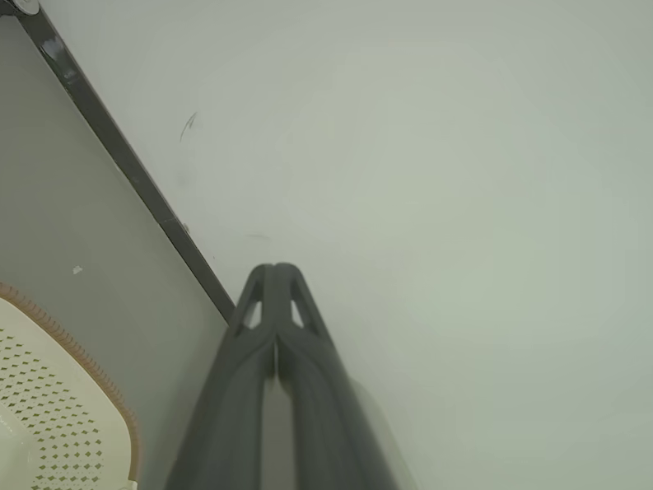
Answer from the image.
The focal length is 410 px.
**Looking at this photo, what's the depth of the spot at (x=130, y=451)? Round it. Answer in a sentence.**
The distance from the camera to the spot at (x=130, y=451) is 43 centimetres.

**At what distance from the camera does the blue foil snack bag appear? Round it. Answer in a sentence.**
I don't see a blue foil snack bag.

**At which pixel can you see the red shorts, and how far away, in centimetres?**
I can't find the red shorts in this picture.

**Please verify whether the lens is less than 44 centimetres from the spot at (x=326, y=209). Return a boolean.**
False

